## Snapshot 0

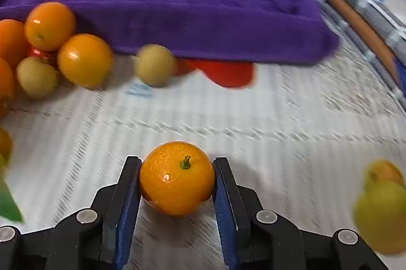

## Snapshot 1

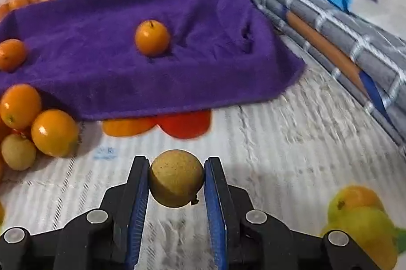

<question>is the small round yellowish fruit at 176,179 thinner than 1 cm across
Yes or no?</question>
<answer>No.</answer>
